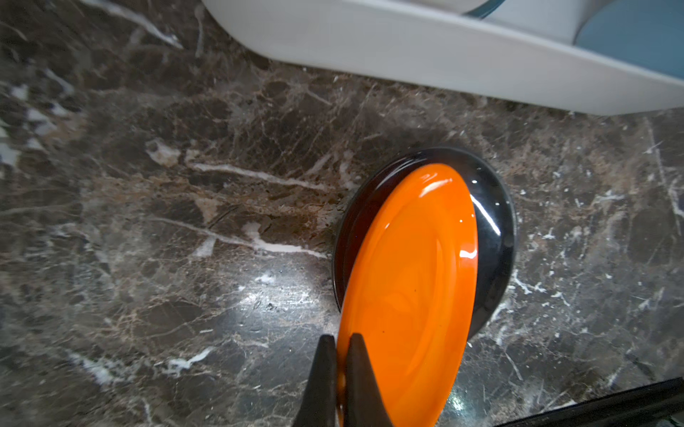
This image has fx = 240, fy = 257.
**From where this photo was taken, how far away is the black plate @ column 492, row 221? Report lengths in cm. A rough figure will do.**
about 19 cm

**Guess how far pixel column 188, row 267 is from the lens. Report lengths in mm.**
about 148 mm

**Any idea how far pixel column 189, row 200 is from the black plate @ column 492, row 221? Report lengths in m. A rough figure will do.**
about 0.21 m

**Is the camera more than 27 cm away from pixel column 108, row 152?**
no

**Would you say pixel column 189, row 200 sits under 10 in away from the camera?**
yes

